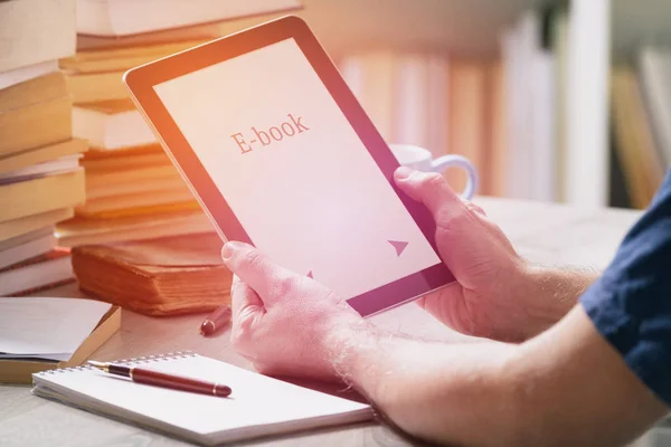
What depth would a depth sensor at the camera report for the spiral notebook located at <200, 410> in cm?
=> It's about 86.1 cm away.
Along the viewing direction, how far away is the red pen located at <163, 379> in cm?
=> Roughly 90.3 cm from the viewpoint.
Which is the more faraway one, the tablet located at <292, 163> or the white mug located at <436, 164>?
=> The white mug is the more distant one.
